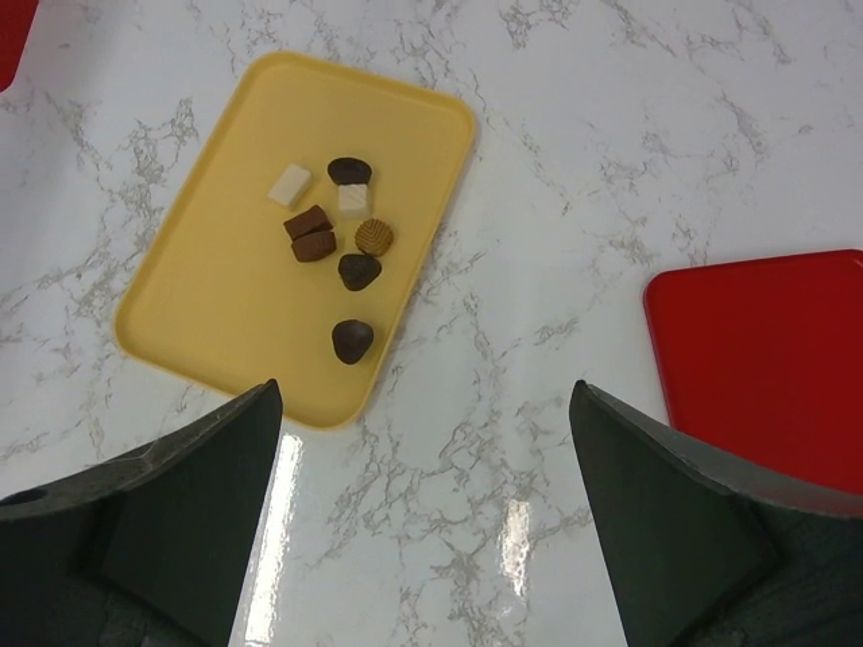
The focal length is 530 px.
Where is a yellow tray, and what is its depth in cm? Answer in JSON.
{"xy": [189, 310], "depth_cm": 43.0}
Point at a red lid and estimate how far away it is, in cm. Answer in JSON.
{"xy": [762, 351], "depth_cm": 39.2}
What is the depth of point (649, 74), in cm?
47.2
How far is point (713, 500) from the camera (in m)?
0.075
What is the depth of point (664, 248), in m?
0.426
